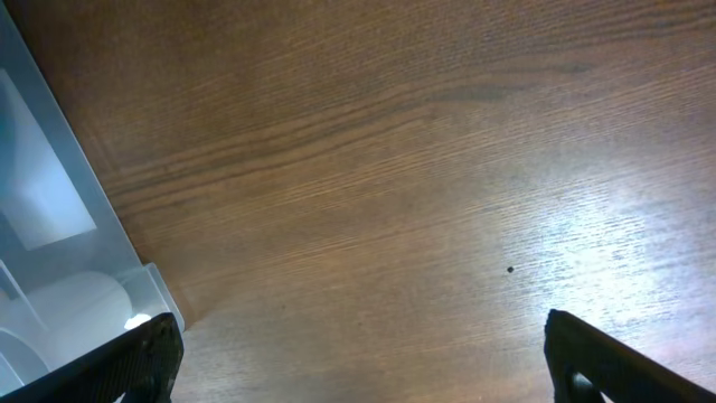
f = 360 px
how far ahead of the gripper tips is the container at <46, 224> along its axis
Roughly 17.7 cm ahead of the tips.
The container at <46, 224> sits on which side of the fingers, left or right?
Going by the photo, left.
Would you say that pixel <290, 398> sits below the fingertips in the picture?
Yes.
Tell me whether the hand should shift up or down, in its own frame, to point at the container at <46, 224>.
It's down in the gripper's frame.
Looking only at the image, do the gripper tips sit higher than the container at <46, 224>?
No.
